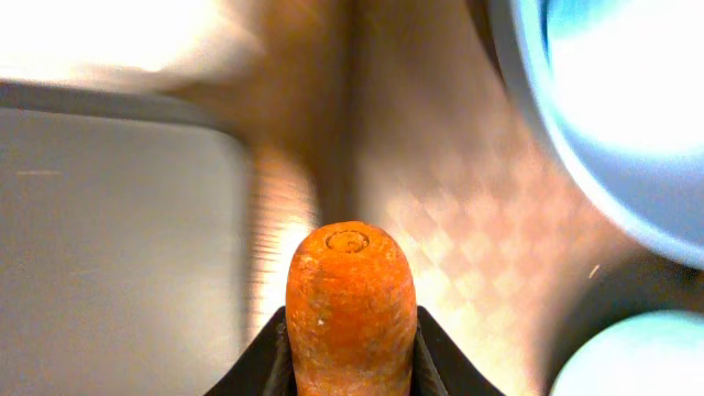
So how far is pixel x=388, y=113 from pixel x=180, y=113?
a. 5.2 in
b. 8.2 in
c. 3.3 in
d. 2.1 in
=> c.
Report the depth value at pixel x=268, y=153.
a. 5.8 in
b. 16.5 in
c. 27.8 in
d. 9.8 in
=> a.
Find the depth of pixel x=639, y=88.
a. 22.8 in
b. 11.8 in
c. 3.1 in
d. 6.1 in
=> d.
Verify: pixel x=180, y=113 has smaller depth from the camera than pixel x=607, y=268.
a. Yes
b. No
=> a.
what depth is pixel x=388, y=113 at
a. 3.4 in
b. 5.9 in
=> b.
Quick one: depth of pixel x=436, y=85?
a. 10.8 in
b. 5.9 in
=> b.
